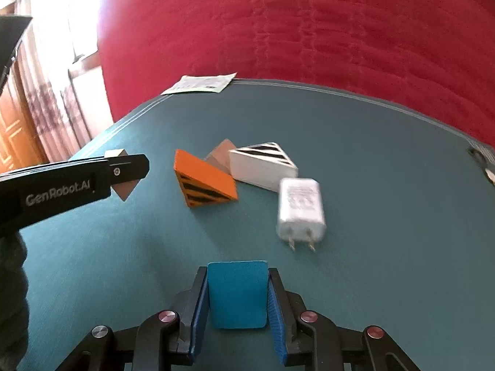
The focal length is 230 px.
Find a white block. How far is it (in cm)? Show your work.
Location: (260, 164)
Endpoints: (259, 144), (267, 189)
Apparent span = √((267 - 259)² + (189 - 144)²) = 46 px
True span ≈ 3.8 cm
Distance = focal length × true span / apparent span = 230 × 3.8 / 46 = 19.0 cm
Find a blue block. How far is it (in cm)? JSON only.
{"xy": [238, 286], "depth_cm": 10.9}
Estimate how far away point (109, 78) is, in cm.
62.0
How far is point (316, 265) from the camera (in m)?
0.139
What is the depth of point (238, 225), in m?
0.168
